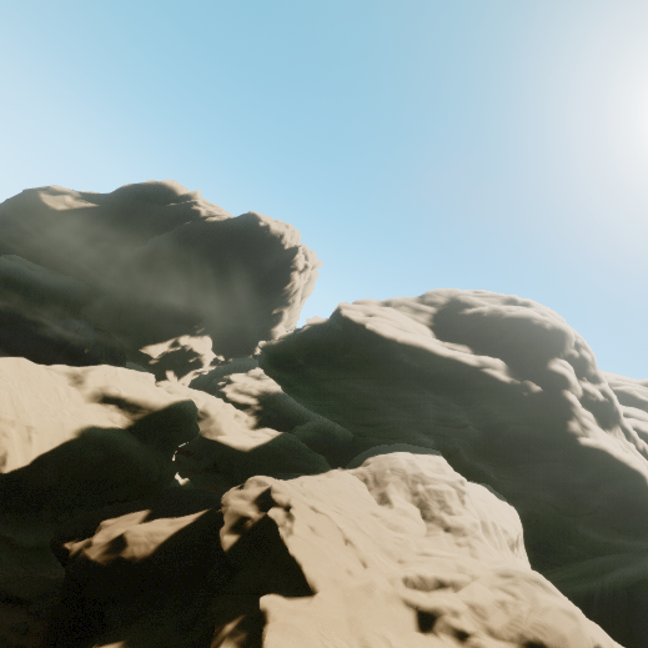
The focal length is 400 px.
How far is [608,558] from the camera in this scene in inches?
1059

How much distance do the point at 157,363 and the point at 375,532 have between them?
141 feet

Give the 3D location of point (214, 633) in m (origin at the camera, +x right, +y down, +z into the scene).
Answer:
(-2.29, 6.52, 8.29)

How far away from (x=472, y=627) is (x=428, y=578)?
1.48 meters

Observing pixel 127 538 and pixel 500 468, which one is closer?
pixel 127 538

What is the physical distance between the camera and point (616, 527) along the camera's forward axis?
29230mm

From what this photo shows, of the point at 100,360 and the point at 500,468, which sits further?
the point at 100,360

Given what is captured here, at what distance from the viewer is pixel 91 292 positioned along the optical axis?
5104 cm

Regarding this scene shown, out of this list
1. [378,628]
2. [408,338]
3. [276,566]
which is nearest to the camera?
[378,628]

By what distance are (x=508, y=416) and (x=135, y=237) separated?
55.9 meters

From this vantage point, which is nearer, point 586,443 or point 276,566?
point 276,566

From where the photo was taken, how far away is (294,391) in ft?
96.4

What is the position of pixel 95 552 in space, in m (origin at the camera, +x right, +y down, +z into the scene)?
(-6.32, 6.37, 11.20)

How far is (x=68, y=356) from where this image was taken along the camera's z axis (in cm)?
4161

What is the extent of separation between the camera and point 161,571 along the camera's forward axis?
424 inches

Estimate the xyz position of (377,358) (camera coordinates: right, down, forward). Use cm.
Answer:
(341, 224, 2482)

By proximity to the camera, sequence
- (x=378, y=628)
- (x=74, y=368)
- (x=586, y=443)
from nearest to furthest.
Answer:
(x=378, y=628)
(x=586, y=443)
(x=74, y=368)

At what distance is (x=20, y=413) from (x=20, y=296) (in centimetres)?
2816

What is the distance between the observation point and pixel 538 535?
1238 inches

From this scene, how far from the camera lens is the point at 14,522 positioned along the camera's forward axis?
18.5 meters

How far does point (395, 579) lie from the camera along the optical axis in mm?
9897

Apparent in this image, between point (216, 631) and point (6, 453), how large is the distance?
15.9 m

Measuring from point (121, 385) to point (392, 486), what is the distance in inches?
834
